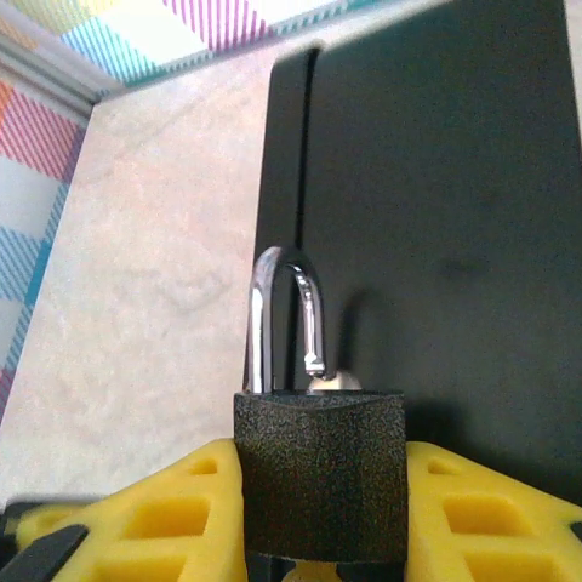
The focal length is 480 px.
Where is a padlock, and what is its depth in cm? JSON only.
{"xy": [321, 454], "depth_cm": 8.0}
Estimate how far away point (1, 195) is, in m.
0.601
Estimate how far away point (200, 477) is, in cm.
7.7
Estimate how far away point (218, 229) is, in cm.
42.5
